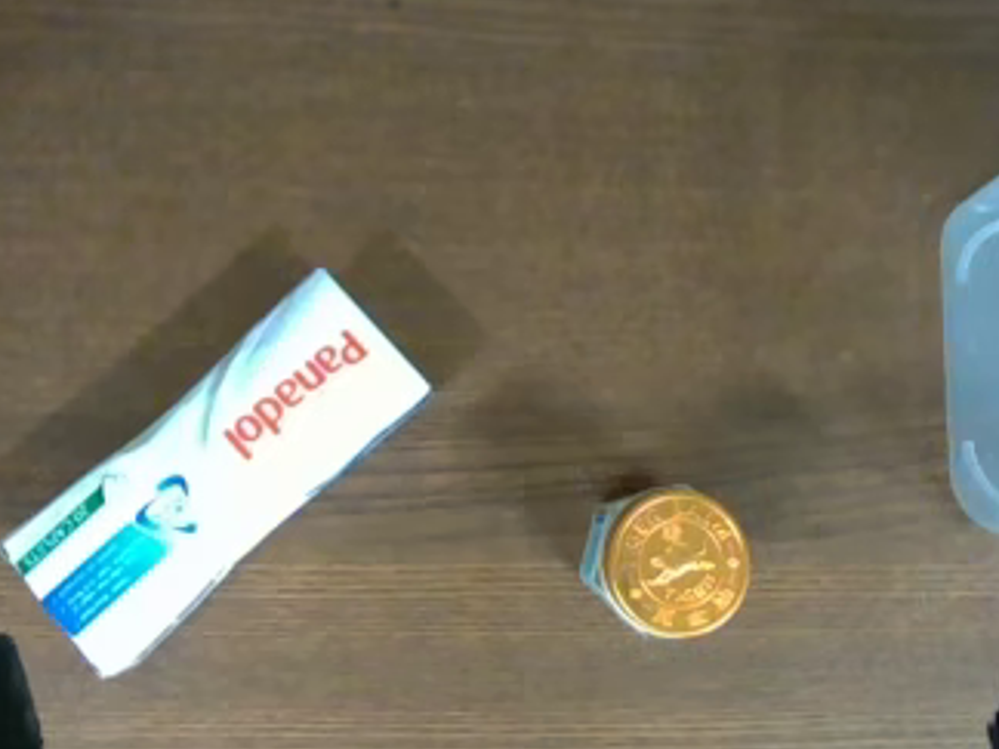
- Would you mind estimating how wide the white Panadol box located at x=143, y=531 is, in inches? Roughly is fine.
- 2 in
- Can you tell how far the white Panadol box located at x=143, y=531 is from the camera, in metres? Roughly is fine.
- 0.28 m
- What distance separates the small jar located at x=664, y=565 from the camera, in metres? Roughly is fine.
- 0.27 m
